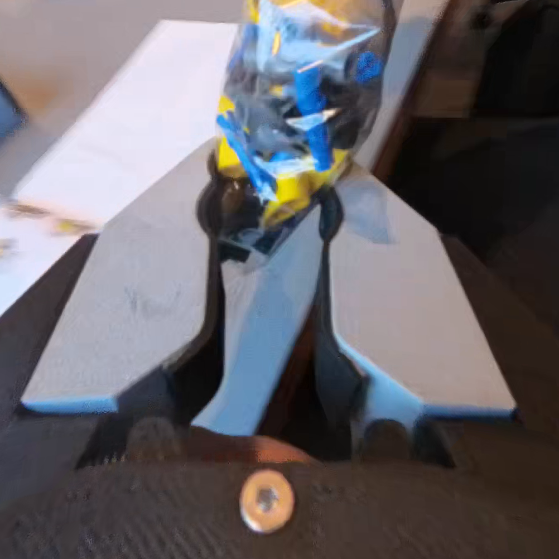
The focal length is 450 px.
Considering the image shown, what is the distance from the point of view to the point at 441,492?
2.25 inches

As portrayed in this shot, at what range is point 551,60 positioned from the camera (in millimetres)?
650

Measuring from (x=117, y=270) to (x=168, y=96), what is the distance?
238 mm

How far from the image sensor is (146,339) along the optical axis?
2.97 inches

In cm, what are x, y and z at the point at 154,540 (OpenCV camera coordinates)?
(-1.3, 2.6, 5.3)

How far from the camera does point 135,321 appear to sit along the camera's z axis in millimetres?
78

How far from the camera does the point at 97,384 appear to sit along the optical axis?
0.070 m

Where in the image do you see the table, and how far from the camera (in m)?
(83, 28), 0.363 m

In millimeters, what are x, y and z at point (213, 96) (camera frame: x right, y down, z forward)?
(-43, -121, 274)

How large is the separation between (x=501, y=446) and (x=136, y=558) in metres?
0.046

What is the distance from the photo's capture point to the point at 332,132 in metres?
0.090

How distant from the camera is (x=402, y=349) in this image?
0.246 ft

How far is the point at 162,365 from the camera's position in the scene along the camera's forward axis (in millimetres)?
72

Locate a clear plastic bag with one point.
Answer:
[307,81]
